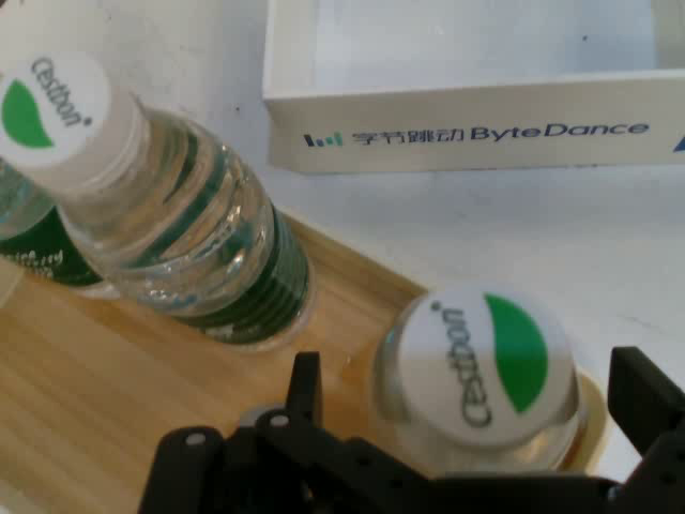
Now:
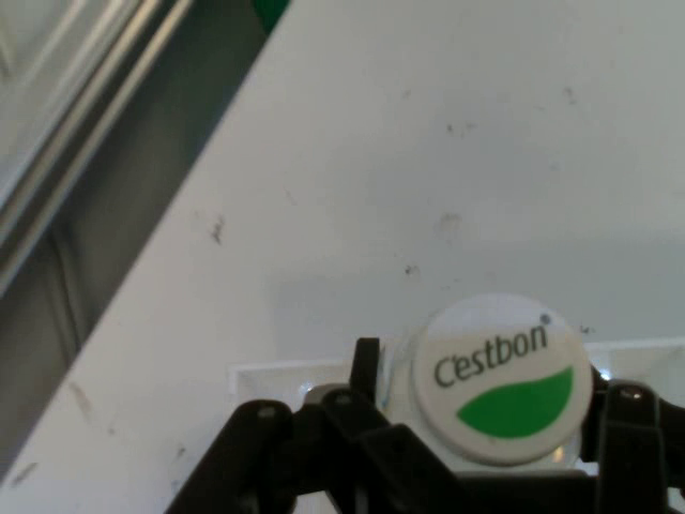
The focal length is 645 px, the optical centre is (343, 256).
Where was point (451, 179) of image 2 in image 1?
out of view
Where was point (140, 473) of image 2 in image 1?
out of view
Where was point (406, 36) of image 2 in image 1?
out of view
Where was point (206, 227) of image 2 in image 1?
out of view
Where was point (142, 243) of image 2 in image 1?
out of view
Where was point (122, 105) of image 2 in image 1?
out of view
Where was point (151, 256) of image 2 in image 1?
out of view
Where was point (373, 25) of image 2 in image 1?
out of view
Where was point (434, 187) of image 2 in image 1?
out of view
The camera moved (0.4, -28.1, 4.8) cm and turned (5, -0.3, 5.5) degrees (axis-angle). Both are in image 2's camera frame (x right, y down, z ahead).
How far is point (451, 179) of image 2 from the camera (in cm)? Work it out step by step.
Match in image 1: out of view, so can't triangulate
Depth: about 38.9 cm
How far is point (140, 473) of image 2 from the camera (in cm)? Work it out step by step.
Match in image 1: out of view, so can't triangulate
Depth: about 37.1 cm
